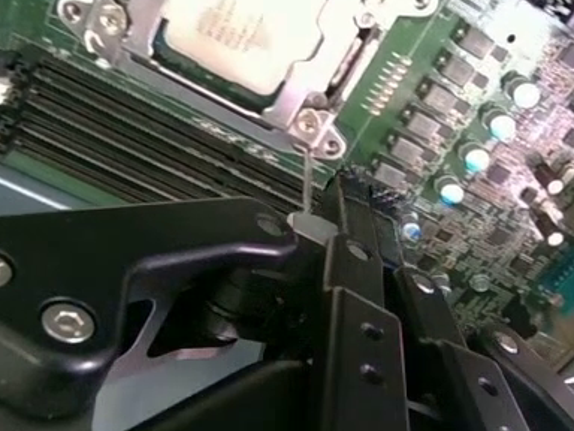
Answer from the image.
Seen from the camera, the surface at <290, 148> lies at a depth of 21.0 cm.
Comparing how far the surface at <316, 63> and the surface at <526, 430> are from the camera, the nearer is the surface at <526, 430>.
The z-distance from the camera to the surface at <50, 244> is 8.2 cm.
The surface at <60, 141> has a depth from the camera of 21.0 cm.
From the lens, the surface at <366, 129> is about 20.8 cm away.
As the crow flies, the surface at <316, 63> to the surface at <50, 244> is 12.7 cm.
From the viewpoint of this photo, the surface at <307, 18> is 18.4 cm away.
